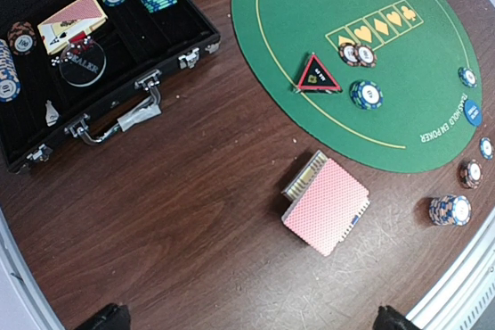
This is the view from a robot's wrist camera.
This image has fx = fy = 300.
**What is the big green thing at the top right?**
It is a green poker mat with a card suit design printed on it.

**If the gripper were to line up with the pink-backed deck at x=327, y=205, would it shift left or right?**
right

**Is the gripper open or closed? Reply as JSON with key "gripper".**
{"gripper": "open"}

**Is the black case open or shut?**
Open

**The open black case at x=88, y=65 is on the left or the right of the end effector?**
left

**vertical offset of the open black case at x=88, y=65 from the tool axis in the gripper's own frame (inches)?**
up 2.9 in

